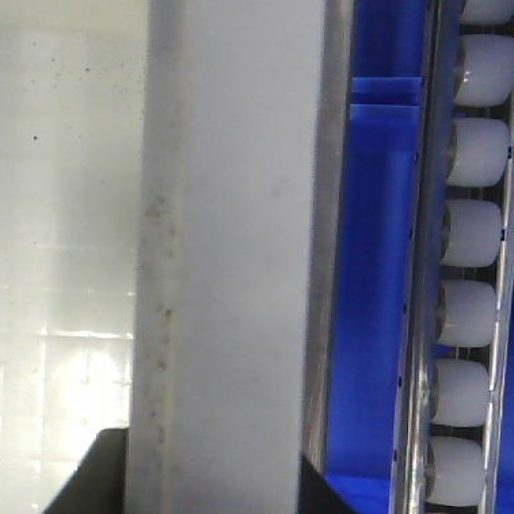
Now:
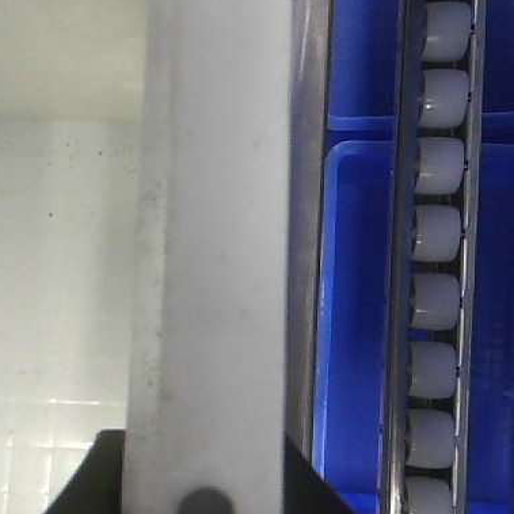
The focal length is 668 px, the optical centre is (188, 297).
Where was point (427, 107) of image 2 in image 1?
[465, 81]
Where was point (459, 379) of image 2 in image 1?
[490, 404]
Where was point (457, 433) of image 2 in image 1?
[486, 466]
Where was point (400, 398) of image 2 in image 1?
[422, 424]
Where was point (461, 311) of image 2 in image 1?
[497, 325]
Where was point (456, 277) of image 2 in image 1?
[492, 285]
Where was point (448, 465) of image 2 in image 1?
[474, 503]
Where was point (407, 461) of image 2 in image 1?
[428, 497]
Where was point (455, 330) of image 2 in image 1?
[488, 347]
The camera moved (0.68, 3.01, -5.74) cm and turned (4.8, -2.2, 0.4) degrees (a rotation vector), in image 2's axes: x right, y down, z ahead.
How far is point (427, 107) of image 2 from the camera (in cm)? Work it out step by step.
Same point in image 1: (465, 81)
Lens distortion: small
Corrected for the turn = (465, 81) rotated by (-4.8, 2.2, -0.4) degrees = (487, 136)
Shift in x = 487 − 427 = 60 px
Pixels from centre = 487 − 188 = 299 px
Depth = (focal length × move right − pixels from centre × move ahead) / shift = (668 × 0.68 − 299 × (-5.74)) / 60 = (454.24 − (-1716.26)) / 60 = 2170.5 / 60 = 36.2 cm
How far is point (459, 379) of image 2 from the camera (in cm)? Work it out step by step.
Same point in image 1: (490, 404)
Lens distortion: small
Corrected for the turn = (490, 404) rotated by (-4.8, 2.2, -0.4) degrees = (528, 463)
Shift in y = 463 − 379 = 84 px
Pixels from centre = 463 − 297 = 166 px
Depth = (focal length × move down − pixels from centre × move ahead) / shift = (668 × 3.01 − 166 × (-5.74)) / 84 = (2010.68 − (-952.84)) / 84 = 2963.52 / 84 = 35.3 cm
